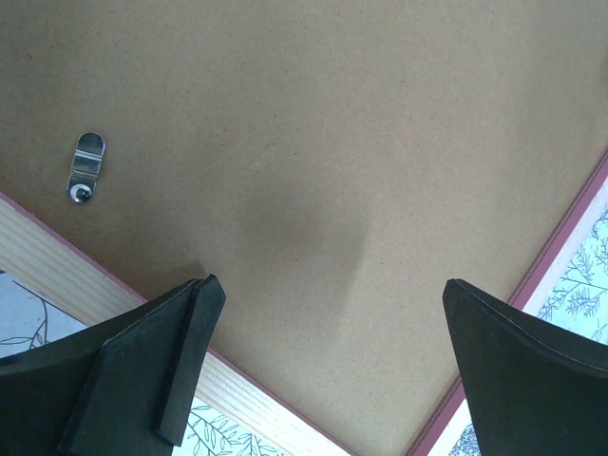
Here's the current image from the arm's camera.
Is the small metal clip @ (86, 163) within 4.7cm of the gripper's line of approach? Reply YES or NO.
NO.
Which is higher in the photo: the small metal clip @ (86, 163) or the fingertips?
The small metal clip @ (86, 163) is higher in the photo.
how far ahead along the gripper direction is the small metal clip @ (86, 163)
The small metal clip @ (86, 163): 2cm.
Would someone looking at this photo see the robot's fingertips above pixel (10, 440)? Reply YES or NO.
YES.
